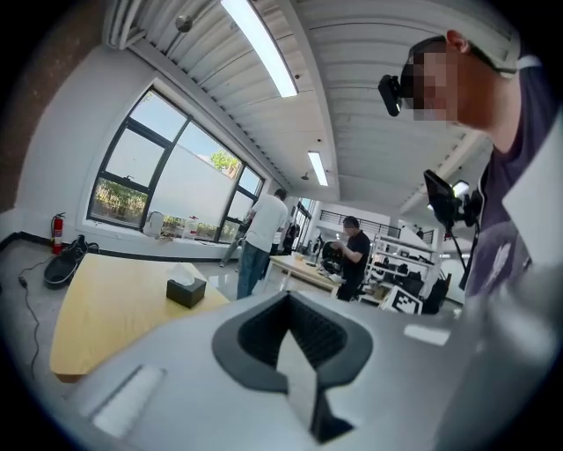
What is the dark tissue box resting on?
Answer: The light wooden table
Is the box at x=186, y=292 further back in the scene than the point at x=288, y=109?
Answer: Nope.
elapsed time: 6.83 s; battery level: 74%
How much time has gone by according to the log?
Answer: The elapsed time is 6.83 s.
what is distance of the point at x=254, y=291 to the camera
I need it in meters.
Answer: 2.12
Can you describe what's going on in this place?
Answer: This is a bright indoor workspace with a corrugated white ceiling, long strip lights and dark-framed windows. A person wearing a head-mounted device is close by on the right, while other people stand near a table farther back. A light wooden table and part of a grey device fill the foreground.
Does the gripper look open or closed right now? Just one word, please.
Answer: Open
